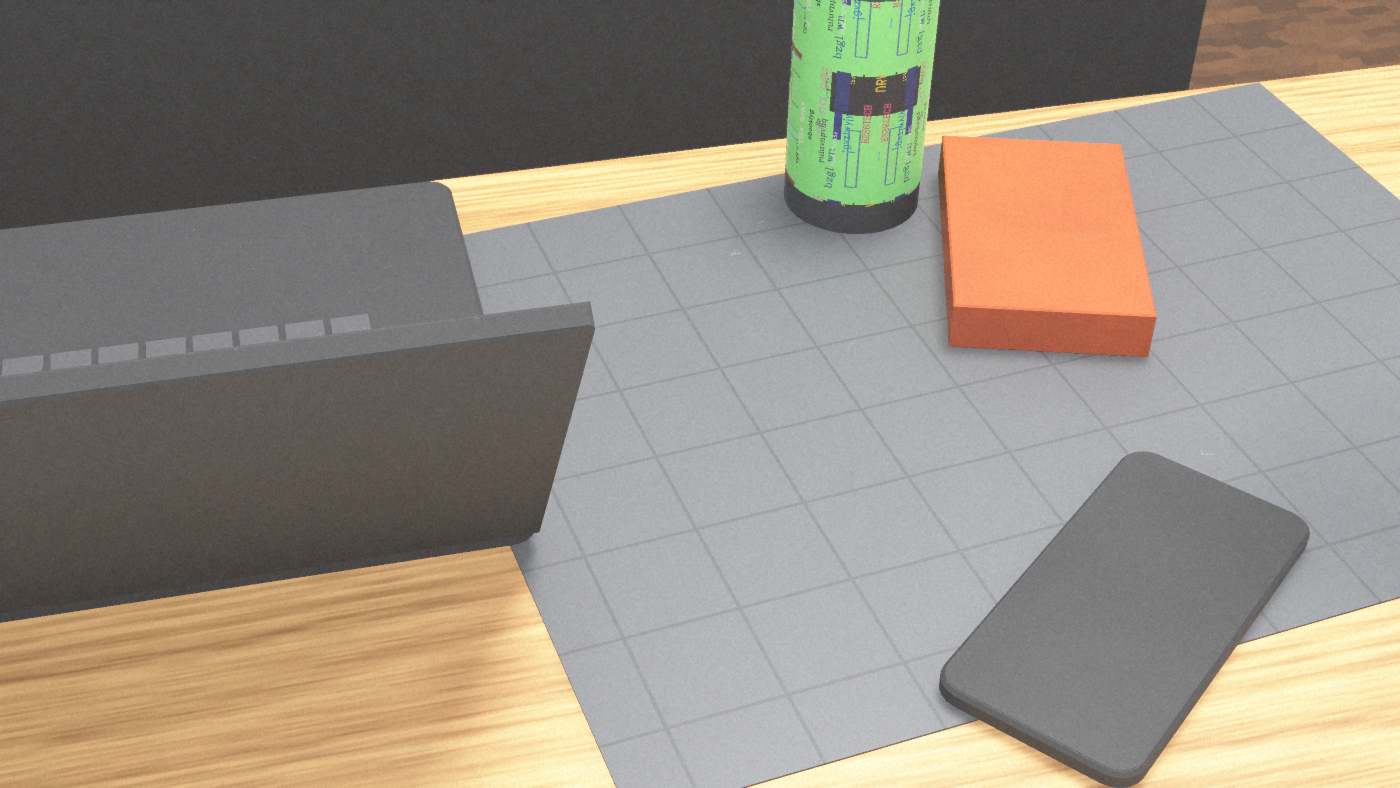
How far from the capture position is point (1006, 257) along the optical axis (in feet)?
2.749

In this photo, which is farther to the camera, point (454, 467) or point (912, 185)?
point (912, 185)

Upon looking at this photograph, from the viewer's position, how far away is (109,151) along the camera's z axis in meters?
1.198

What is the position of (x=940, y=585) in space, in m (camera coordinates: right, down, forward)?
(0.089, 0.071, 0.710)

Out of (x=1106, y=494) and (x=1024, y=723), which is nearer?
(x=1024, y=723)

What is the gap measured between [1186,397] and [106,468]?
0.452 meters

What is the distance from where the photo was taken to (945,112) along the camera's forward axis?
4.401ft

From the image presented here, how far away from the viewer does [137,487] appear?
569 millimetres

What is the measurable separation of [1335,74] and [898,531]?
448 millimetres

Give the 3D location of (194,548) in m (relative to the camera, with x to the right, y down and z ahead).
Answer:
(-0.171, 0.052, 0.647)

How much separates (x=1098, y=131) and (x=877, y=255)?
165 millimetres

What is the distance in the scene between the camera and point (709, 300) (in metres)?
0.848

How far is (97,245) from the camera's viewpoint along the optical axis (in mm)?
851

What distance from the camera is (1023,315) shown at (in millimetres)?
811

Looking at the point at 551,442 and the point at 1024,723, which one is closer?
the point at 551,442

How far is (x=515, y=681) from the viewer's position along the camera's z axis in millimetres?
670

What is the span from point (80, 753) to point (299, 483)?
13.2cm
